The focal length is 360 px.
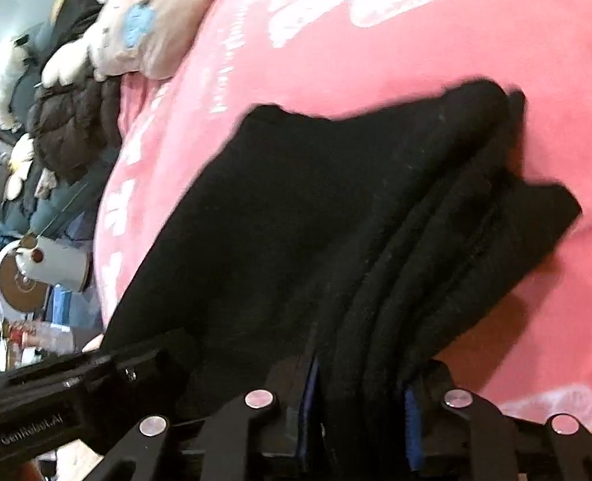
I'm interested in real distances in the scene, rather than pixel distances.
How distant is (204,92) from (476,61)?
36.2cm

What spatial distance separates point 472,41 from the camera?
20.9cm

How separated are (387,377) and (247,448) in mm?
40

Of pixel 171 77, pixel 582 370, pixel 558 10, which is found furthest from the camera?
pixel 171 77

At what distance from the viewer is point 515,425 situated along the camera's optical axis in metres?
0.062

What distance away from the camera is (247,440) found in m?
0.067

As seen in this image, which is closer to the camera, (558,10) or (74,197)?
(558,10)

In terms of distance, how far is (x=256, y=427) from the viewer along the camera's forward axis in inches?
2.92

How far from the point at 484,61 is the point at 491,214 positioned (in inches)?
6.34

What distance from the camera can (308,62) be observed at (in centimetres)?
31.2

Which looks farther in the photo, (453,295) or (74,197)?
(74,197)

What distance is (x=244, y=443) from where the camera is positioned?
0.066m

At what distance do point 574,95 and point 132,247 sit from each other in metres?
0.600

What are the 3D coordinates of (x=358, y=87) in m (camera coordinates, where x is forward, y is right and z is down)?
(0.262, 0.046, -0.122)

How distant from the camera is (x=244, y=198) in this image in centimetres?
19.5

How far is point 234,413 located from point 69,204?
1786mm

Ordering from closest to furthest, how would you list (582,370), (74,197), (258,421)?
1. (258,421)
2. (582,370)
3. (74,197)

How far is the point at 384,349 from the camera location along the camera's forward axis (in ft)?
0.286

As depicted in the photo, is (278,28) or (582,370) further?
(278,28)

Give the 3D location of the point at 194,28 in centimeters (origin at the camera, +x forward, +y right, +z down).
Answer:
(65.7, -23.9, -45.2)

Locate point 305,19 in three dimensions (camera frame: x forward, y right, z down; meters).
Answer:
(0.341, 0.001, -0.243)

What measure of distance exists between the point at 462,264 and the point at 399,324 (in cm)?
3.0

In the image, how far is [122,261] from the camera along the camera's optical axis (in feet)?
1.866
